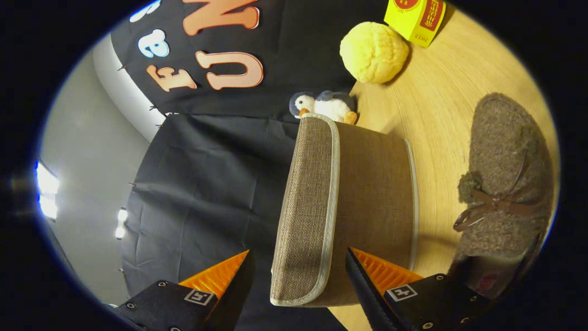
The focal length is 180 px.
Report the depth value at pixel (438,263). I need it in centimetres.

11.7 cm

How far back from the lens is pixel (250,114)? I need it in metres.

1.046 m

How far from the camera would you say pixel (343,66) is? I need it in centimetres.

56.8 cm

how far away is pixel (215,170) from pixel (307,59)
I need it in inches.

29.7 in

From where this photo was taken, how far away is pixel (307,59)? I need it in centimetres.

57.1 cm

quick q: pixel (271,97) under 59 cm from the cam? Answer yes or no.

no

